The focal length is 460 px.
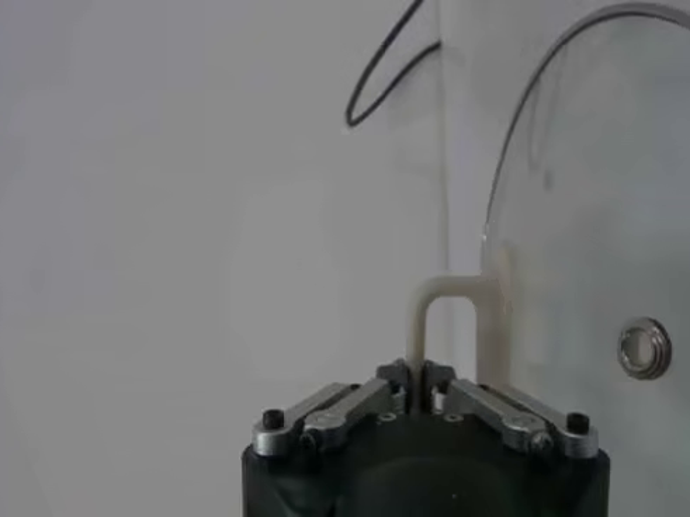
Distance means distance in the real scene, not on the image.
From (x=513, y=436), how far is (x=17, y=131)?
2.067ft

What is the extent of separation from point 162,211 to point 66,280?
0.132 metres

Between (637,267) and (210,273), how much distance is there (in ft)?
1.473

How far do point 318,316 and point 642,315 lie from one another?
38.9 centimetres

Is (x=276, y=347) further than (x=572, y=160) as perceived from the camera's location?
Yes

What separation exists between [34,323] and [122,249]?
0.128 metres

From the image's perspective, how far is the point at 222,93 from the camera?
54.6 cm

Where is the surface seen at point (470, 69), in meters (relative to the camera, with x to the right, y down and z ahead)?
(0.119, -0.180, 0.430)

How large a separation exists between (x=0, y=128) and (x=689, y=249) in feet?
2.211

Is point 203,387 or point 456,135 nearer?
point 456,135

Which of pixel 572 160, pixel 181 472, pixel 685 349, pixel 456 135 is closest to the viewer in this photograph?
pixel 685 349

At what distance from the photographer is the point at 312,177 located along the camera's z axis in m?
0.540

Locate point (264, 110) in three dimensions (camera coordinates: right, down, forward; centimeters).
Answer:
(-9.1, -17.0, 54.3)

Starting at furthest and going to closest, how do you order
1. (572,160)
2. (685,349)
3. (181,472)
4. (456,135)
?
(181,472) > (456,135) > (572,160) > (685,349)

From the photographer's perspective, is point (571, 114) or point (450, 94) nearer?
point (571, 114)

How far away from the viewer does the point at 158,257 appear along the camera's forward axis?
542mm

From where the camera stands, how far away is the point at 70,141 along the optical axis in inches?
21.83

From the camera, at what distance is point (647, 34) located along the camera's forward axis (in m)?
0.174

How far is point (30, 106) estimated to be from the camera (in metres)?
0.561

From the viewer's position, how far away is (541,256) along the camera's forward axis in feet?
0.924

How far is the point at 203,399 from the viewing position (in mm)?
538

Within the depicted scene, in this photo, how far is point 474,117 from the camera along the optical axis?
1.383ft

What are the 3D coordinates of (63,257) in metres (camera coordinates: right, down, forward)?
(-0.315, -0.001, 0.549)
